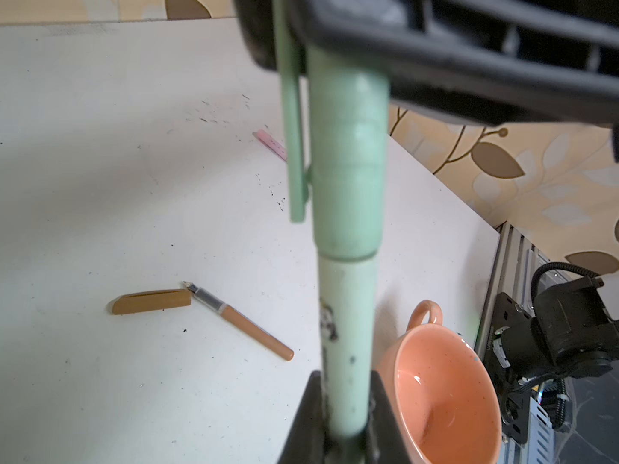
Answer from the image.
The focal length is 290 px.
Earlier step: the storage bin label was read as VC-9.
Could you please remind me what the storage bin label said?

It said VC-9.

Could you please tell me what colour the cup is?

The cup is a peachy orange.

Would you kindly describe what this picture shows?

A dark gripper holds a pale green pen-like object above a white table, where an uncapped pen, its cap and a cup can be seen.

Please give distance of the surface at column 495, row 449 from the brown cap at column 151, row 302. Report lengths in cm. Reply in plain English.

They're about 32.2 centimetres apart.

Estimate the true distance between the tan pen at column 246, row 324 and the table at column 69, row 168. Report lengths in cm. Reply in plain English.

~23.7 centimetres

